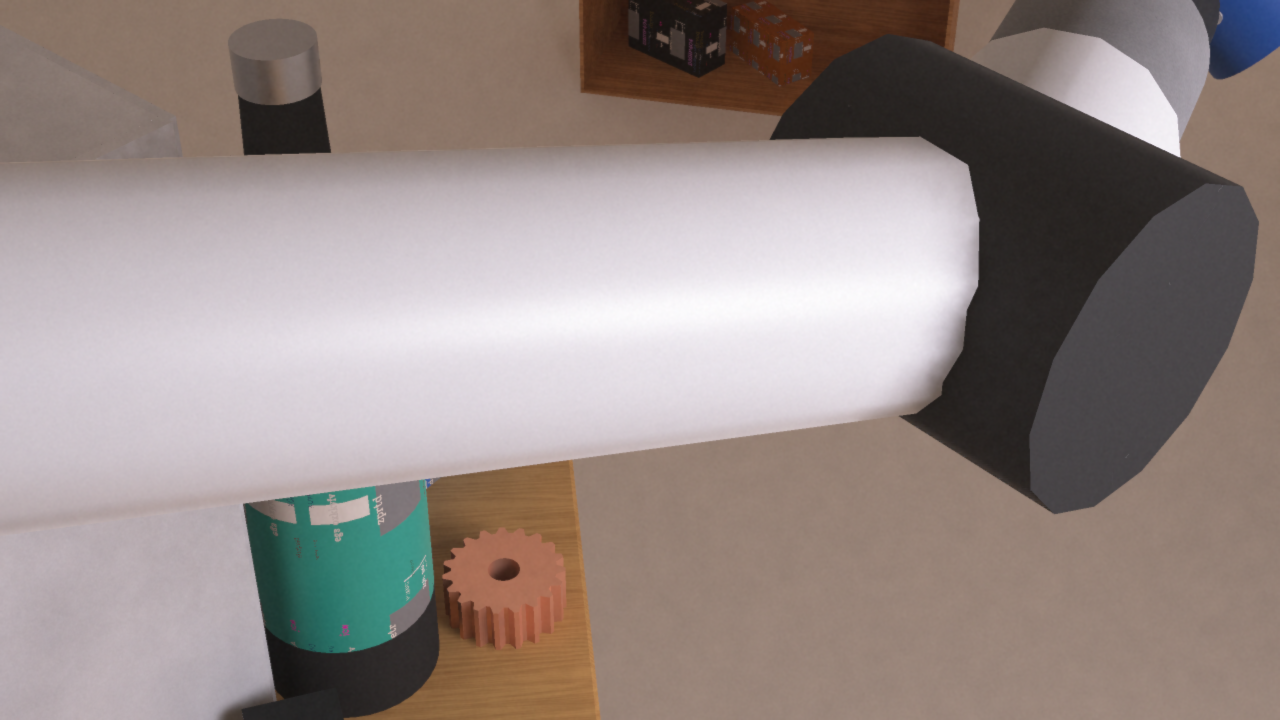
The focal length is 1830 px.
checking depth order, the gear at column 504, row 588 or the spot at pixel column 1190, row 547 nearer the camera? the gear at column 504, row 588
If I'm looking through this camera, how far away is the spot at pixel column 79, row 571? 63.7 cm.
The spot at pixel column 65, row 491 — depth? That's 33.8 cm.
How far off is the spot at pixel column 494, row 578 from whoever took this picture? Looks like 82.6 cm.
